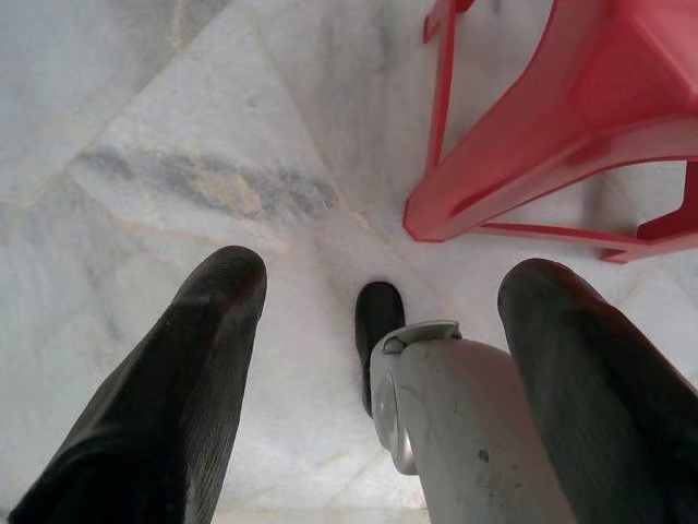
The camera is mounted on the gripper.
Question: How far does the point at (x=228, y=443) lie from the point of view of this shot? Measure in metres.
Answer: 0.078 metres

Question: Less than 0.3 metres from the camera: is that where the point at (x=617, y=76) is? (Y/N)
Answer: Y

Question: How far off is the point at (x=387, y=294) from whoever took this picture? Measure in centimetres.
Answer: 64.0 centimetres

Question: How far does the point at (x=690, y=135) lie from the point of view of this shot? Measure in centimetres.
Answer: 21.4 centimetres

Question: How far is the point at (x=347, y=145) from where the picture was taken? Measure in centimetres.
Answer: 66.1 centimetres

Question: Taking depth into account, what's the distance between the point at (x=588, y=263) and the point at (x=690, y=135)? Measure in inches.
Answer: 19.3 inches

